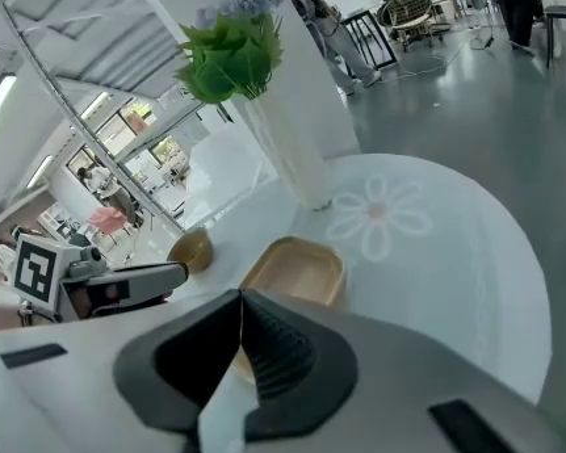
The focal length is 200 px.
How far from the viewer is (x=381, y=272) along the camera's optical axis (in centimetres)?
23.3

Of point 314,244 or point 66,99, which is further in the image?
point 66,99

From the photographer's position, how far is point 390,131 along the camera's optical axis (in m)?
1.283

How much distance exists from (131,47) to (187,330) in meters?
1.168

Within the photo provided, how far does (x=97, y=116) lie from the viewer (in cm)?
284.4

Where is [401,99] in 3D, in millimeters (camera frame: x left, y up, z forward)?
(-1090, 1047, 1451)

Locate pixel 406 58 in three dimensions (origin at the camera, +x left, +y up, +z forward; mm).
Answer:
(-1712, 2013, 1873)

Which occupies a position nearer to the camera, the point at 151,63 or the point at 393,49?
the point at 151,63

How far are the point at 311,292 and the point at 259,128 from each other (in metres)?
0.219

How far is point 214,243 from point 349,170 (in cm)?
32.4

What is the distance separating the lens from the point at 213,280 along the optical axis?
0.355m

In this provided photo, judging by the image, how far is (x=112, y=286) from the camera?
0.154m

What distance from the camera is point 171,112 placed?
0.528 metres

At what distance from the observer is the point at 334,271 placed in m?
0.220

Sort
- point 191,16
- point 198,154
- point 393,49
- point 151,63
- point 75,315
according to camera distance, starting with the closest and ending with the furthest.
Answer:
point 75,315
point 191,16
point 151,63
point 198,154
point 393,49

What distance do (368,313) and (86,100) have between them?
4.738 meters

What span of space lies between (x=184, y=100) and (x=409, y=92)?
1.911 metres

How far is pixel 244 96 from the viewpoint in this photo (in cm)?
22.7

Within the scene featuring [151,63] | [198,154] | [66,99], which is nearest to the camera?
[66,99]

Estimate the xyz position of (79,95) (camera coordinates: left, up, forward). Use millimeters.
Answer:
(3517, 2217, 1847)

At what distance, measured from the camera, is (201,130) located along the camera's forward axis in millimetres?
3896

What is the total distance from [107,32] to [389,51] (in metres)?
3.005

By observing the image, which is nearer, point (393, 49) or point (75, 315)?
point (75, 315)
